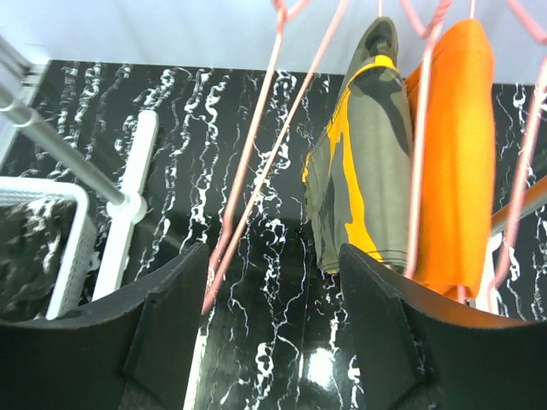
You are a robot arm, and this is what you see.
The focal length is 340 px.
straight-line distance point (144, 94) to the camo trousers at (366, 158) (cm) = 52.8
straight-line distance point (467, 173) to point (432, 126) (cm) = 6.3
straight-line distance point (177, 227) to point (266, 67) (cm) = 35.7
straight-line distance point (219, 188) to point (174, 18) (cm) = 30.4
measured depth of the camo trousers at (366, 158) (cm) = 30.2
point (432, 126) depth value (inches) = 12.5
